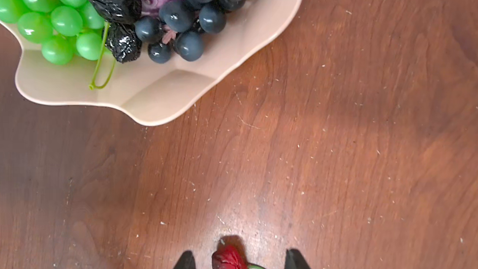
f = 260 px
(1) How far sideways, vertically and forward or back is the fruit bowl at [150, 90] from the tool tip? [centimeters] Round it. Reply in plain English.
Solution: In gripper coordinates, the offset from the fingertips to the fruit bowl is 6 centimeters left, 2 centimeters up and 11 centimeters forward.
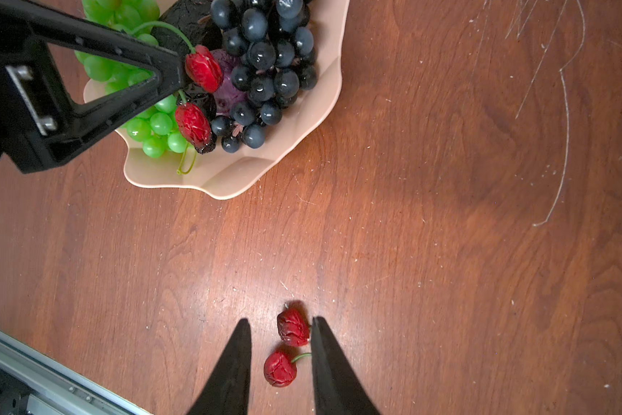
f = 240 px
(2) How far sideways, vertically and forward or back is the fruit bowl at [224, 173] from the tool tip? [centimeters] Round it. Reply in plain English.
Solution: In gripper coordinates, the offset from the fingertips to the fruit bowl is 5 centimeters left, 1 centimeter up and 14 centimeters forward.
